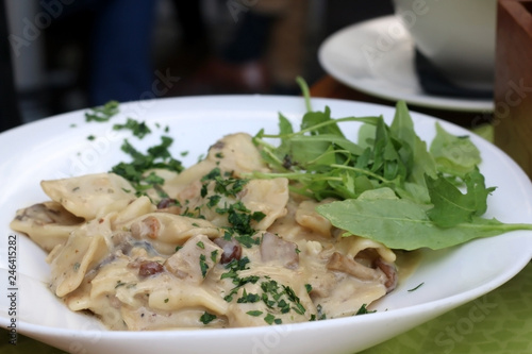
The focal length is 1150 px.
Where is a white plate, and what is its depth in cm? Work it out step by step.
Location: (384, 65)
Edges: (329, 37), (491, 110)
Size in pixels = √((491 − 329)² + (110 − 37)²) = 178 px
Real size ≈ 12.4 cm
Distance = focal length × real size ÷ size in pixels = 1150 × 12.4 ÷ 178 = 80.1 cm
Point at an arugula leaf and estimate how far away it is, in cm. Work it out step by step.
Location: (456, 201)
Edges: (427, 212), (494, 188)
Size in pixels = √((494 − 427)² + (212 − 188)²) = 71 px
Real size ≈ 3.2 cm
Distance = focal length × real size ÷ size in pixels = 1150 × 3.2 ÷ 71 = 51.8 cm
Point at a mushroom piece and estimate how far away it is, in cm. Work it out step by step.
Location: (46, 223)
Edges: (12, 221), (79, 225)
Size in pixels = √((79 − 12)² + (225 − 221)²) = 67 px
Real size ≈ 3.2 cm
Distance = focal length × real size ÷ size in pixels = 1150 × 3.2 ÷ 67 = 54.9 cm
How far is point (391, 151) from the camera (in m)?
0.570
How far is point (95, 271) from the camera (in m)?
0.511
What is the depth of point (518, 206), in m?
0.535
